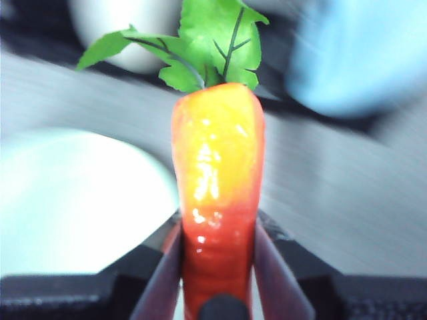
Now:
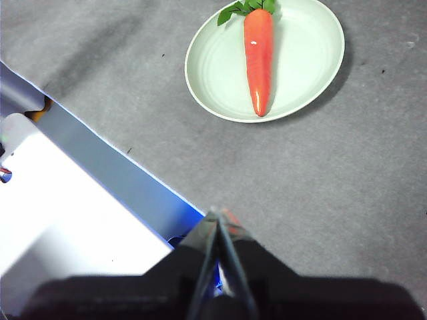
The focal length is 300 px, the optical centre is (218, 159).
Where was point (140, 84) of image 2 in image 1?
out of view
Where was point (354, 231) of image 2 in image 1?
out of view
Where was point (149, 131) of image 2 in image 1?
out of view
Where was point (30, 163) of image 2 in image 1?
out of view
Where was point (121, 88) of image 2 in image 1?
out of view
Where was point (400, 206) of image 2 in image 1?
out of view
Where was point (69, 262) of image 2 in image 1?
out of view
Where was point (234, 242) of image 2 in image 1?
on the gripper
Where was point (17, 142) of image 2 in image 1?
out of view
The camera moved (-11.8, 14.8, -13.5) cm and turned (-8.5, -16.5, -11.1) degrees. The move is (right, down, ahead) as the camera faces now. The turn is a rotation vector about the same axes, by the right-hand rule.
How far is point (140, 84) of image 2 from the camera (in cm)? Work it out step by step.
In image 1: out of view, so can't triangulate
Depth by eye ≈ 44.9 cm
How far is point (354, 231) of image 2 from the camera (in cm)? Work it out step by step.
In image 1: out of view, so can't triangulate
Depth by eye ≈ 29.6 cm
